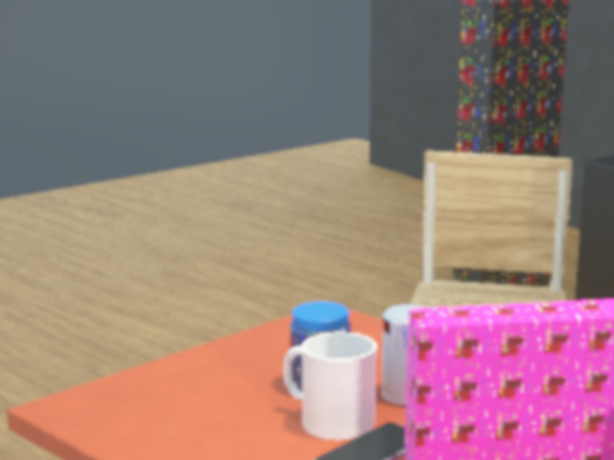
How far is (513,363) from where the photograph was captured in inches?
45.65

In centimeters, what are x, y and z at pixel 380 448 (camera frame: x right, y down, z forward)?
(8.8, 26.2, 125.5)

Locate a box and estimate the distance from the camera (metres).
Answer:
[534, 387], 1.170 metres

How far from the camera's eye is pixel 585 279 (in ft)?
8.16

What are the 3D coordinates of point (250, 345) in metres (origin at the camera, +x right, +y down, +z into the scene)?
(-0.082, 0.173, 1.603)

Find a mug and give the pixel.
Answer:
(336, 385)

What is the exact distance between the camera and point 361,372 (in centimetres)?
128.4

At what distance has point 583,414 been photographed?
118.6cm

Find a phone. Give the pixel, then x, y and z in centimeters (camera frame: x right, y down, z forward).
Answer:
[363,452], at (6.8, 26.4, 124.7)

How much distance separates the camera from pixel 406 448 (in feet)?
4.04

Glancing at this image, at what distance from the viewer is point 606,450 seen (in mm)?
1202

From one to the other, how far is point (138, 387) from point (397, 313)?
1.201 ft

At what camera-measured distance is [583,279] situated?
2491 mm

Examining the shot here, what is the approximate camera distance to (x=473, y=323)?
1.14 meters

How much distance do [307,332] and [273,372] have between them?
13.8cm
